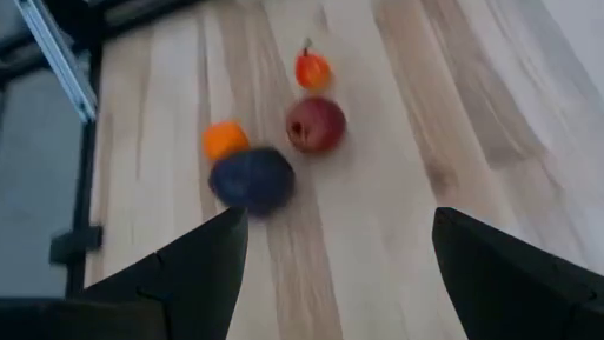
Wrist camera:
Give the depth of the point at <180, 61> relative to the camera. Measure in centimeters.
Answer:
41.7 cm
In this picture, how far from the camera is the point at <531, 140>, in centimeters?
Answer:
26.9 cm
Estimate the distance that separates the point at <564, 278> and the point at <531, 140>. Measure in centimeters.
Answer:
23.9 cm
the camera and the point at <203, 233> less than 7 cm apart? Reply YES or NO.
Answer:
NO
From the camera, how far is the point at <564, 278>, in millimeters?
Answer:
66 mm
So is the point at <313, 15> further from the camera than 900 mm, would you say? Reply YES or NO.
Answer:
NO
